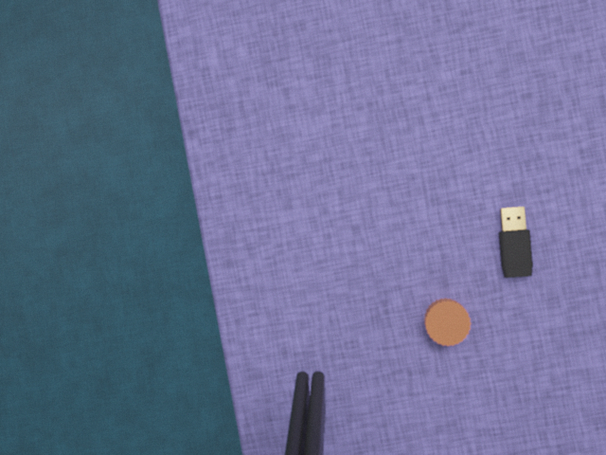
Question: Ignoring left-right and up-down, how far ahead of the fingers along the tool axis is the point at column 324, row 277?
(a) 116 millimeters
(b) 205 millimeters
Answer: a

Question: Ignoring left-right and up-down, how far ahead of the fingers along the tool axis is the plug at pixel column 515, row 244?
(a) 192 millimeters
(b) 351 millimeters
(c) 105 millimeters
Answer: c

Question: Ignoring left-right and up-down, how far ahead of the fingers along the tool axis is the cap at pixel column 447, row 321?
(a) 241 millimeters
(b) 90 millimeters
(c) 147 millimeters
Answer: b

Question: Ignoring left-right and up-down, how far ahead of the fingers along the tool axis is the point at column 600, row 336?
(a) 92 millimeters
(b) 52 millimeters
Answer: a

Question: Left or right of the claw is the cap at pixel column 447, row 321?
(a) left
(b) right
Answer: b

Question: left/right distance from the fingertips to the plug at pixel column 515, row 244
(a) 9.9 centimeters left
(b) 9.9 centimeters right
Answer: b

